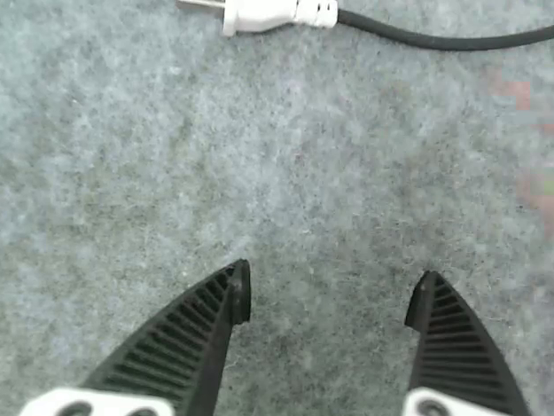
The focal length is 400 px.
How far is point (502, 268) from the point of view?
152 millimetres

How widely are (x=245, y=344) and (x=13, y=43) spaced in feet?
0.380

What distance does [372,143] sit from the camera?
14.4 cm

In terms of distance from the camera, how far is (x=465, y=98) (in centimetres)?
15.3

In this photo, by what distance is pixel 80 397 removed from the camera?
71 millimetres

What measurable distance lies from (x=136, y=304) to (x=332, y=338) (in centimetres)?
6.5

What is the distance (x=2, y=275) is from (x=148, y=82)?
7.1 cm

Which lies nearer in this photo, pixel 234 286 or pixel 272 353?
pixel 234 286

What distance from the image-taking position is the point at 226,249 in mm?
130

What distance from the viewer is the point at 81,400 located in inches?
2.77

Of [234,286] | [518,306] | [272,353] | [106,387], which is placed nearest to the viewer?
[106,387]

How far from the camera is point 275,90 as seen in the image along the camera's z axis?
13.7cm

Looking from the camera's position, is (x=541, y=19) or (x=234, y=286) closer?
(x=234, y=286)

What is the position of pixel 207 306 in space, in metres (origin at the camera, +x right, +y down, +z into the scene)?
(-0.018, 0.026, 0.106)

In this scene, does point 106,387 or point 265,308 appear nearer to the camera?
point 106,387

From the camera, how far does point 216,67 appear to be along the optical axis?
133 mm

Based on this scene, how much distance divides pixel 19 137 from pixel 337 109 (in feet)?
0.330

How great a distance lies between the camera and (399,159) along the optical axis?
146 millimetres

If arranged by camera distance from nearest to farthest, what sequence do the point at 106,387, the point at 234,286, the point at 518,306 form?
the point at 106,387
the point at 234,286
the point at 518,306

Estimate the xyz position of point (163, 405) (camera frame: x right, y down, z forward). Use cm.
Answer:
(-2.0, 3.5, 7.1)

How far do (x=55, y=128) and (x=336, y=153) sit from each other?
89mm

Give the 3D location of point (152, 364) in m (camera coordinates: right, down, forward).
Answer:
(-0.026, 0.033, 0.085)

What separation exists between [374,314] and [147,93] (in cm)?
10.6
